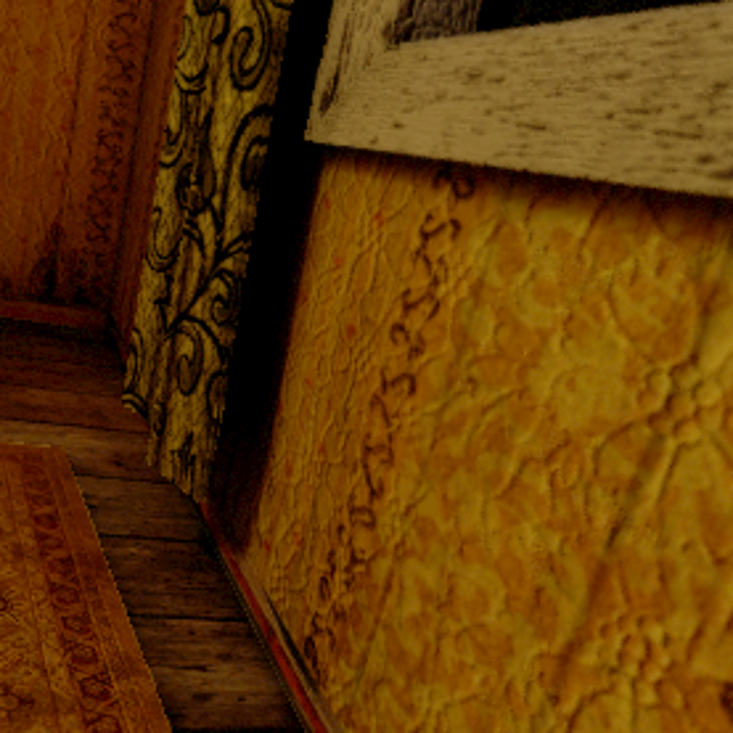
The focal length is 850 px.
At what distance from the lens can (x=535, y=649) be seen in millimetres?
602

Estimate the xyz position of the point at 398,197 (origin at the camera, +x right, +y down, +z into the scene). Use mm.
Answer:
(23, -162, 898)

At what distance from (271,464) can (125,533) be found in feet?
1.02

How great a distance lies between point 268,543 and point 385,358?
1.13 ft

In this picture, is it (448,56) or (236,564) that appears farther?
(236,564)

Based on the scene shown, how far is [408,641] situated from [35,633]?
0.45 meters

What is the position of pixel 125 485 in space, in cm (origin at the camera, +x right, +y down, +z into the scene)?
(-42, 21, 143)

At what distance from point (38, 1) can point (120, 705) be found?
6.53 ft

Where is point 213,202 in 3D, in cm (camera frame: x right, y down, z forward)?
(-20, -20, 110)

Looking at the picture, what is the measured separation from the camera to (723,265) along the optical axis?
0.53m

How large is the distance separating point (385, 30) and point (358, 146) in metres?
0.14

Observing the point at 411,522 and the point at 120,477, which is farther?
the point at 120,477

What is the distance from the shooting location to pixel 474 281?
749 mm

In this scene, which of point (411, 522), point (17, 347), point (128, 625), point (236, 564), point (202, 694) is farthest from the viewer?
point (17, 347)

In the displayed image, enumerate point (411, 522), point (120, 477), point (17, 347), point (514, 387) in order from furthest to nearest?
point (17, 347), point (120, 477), point (411, 522), point (514, 387)

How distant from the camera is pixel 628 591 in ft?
1.77

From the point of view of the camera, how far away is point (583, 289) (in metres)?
0.63

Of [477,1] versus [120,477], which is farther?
[120,477]

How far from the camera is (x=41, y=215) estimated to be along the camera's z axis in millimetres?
2349

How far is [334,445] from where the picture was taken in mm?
943

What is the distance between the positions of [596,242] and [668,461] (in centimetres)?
17

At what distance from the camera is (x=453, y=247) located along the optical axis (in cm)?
79

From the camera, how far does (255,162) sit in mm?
1042
